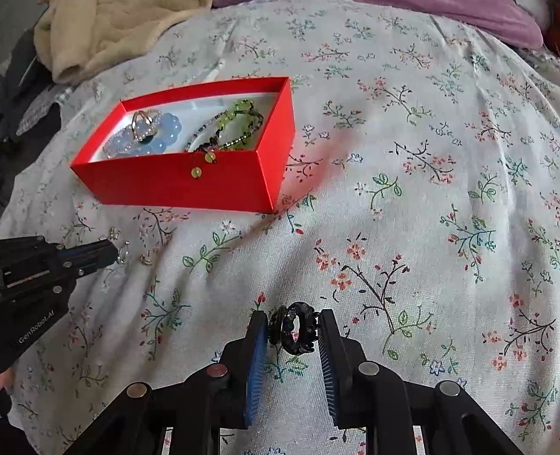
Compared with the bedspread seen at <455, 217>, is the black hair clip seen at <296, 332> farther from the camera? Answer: nope
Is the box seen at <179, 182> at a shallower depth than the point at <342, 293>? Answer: nope
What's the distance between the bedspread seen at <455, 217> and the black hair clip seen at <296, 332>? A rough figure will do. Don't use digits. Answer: fourteen centimetres
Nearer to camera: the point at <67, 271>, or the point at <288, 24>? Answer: the point at <67, 271>
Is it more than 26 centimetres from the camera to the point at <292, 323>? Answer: nope
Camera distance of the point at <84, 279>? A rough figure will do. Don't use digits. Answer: nineteen centimetres
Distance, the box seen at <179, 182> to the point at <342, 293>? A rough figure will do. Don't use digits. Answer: thirteen centimetres
